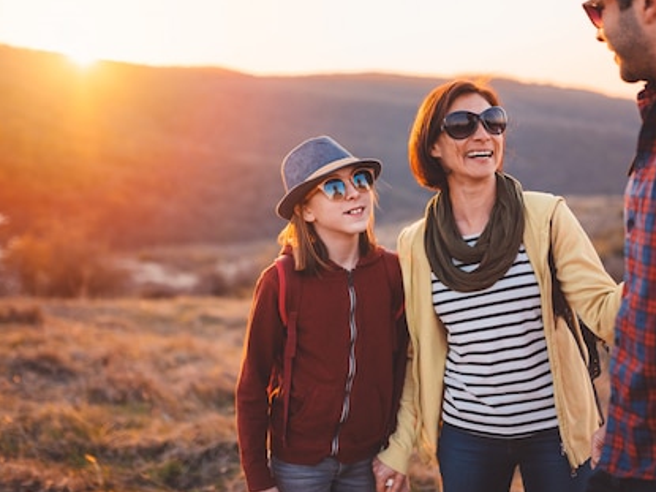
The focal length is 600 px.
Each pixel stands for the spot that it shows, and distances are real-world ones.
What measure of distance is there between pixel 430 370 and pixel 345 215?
740mm

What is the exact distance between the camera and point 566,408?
7.44 ft

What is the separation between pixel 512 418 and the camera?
2.29 meters

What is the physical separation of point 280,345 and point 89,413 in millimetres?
4103

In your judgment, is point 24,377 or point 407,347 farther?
point 24,377

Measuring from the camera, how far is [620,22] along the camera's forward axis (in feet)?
4.65

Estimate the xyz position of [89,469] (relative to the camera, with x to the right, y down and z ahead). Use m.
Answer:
(-1.77, 1.66, 4.70)

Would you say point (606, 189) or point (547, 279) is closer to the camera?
point (547, 279)

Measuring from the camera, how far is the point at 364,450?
8.29 feet

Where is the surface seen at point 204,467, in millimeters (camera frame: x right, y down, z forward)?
(-957, 1737, 4869)

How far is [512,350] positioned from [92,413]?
477 cm

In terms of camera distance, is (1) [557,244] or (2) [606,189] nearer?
(1) [557,244]

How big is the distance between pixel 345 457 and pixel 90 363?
5.86 m

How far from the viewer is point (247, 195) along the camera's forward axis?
44.7 metres

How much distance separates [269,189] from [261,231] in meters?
8.05

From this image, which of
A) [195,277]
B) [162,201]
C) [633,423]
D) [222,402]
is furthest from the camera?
[162,201]

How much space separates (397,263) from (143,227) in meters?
34.6

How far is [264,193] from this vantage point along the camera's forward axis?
45513 mm

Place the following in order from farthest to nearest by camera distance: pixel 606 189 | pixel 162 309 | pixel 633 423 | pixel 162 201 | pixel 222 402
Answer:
pixel 606 189
pixel 162 201
pixel 162 309
pixel 222 402
pixel 633 423

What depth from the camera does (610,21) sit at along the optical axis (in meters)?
1.44

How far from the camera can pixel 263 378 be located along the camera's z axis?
8.14ft

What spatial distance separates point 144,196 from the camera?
129 feet

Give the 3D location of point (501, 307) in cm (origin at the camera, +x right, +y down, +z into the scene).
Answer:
(68, 24, 229)
